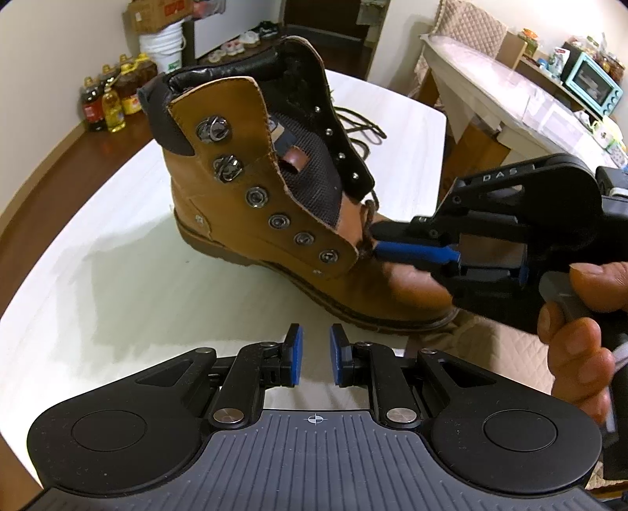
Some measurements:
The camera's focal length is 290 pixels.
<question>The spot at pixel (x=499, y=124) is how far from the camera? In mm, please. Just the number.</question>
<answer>444</answer>
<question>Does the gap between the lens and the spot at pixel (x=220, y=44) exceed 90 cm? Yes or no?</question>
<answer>yes</answer>
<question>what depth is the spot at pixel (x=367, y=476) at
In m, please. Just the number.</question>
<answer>0.044</answer>
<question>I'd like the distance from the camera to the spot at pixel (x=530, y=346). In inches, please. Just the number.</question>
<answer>20.7</answer>
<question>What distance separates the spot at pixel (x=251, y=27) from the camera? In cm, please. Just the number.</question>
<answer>207.8</answer>
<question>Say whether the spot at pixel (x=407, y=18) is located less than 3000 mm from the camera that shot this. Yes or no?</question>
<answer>yes</answer>
